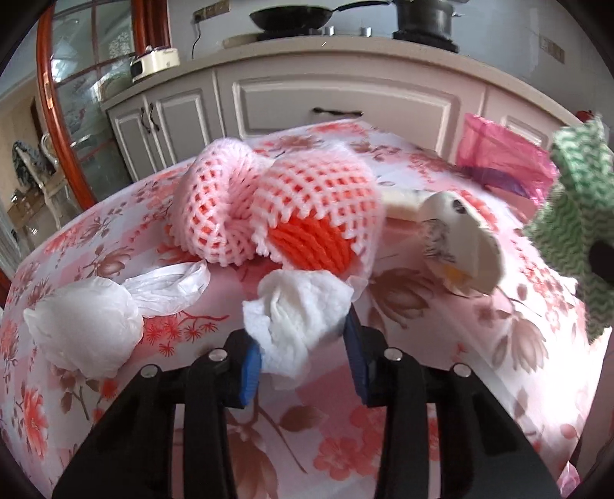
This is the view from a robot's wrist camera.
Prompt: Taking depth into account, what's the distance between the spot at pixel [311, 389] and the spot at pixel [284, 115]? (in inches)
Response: 26.4 in

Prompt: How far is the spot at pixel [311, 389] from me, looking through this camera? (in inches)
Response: 4.6 in

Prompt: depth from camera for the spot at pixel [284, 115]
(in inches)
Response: 23.4 in

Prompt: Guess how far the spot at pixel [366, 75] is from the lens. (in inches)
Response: 17.3 in

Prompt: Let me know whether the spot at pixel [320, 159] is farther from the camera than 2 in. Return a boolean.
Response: True

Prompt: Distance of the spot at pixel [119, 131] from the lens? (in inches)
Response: 31.1 in

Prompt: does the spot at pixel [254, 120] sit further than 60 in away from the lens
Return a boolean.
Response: False

